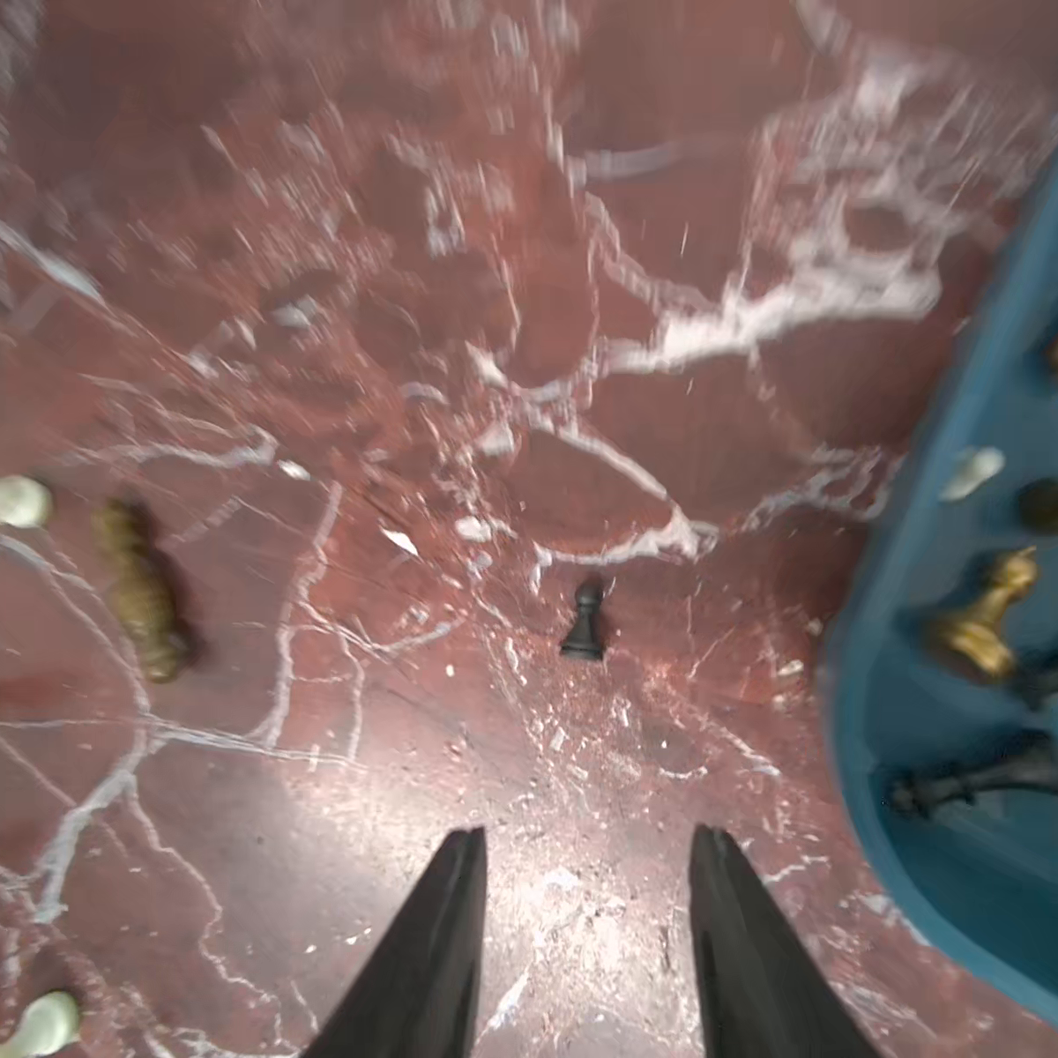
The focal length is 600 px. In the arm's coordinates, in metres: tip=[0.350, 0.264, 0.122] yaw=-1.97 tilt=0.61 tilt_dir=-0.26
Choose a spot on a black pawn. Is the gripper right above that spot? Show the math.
Black pawn: at (584, 622)
Spot straight below the gripper: (617, 727)
Error right in the picture ≈ -0.011 m
Error up in the picture ≈ 0.033 m
Picture right, in the arm's axes = (cos(yaw), sin(yaw)) = (cos(-1.97), sin(-1.97)) = (-0.389, -0.921)
Picture up, in the arm's axes = (-sin(yaw), cos(yaw)) = (0.921, -0.389)
Move = error right × picture right + error up × picture up = -0.011 × (-0.389, -0.921) + 0.033 × (0.921, -0.389) = (0.035, -0.003) m
Target = tip + move = (0.350, 0.264) + (0.035, -0.003) = (0.385, 0.261) m
Distance to move = √(0.035² + (-0.003)²) = 0.035 m
Lined up (within 0.02 m)? 0.035 ≥ 0.02, so no
